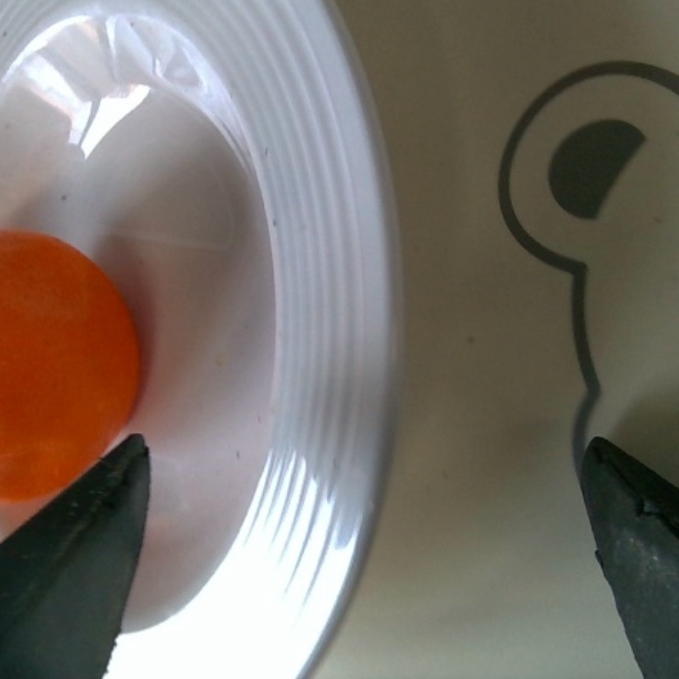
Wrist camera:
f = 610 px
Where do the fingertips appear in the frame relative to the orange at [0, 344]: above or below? below
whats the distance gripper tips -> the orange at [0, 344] 9.8cm
